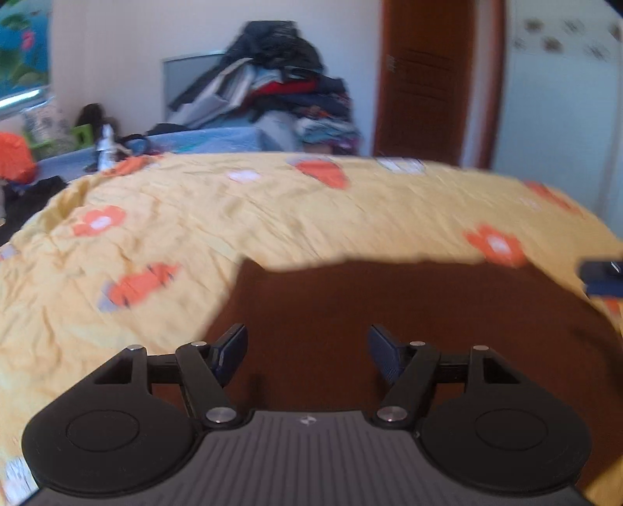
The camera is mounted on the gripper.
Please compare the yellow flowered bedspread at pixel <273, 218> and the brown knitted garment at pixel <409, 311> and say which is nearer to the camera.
Looks like the brown knitted garment.
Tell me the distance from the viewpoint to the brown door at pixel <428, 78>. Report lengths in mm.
Roughly 1985 millimeters.
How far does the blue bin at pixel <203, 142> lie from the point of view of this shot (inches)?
Depth: 31.1 inches.
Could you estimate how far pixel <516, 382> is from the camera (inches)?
Close to 2.7 inches.
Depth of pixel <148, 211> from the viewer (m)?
About 0.379 meters from the camera.
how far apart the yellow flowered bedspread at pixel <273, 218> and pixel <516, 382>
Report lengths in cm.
Estimated: 33.2 centimeters.
